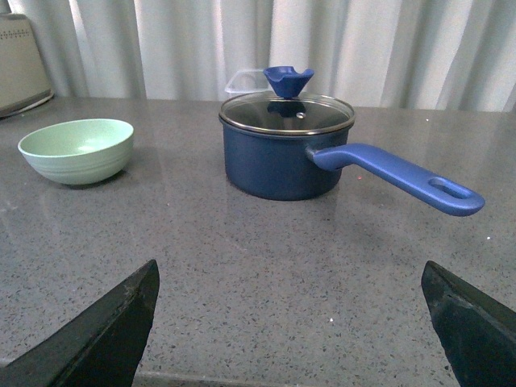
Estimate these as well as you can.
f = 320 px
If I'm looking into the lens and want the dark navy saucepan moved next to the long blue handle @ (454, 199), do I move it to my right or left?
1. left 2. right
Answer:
1
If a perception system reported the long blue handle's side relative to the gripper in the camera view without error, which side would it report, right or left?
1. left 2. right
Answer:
2
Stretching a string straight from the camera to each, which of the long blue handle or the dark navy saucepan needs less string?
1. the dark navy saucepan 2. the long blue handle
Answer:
2
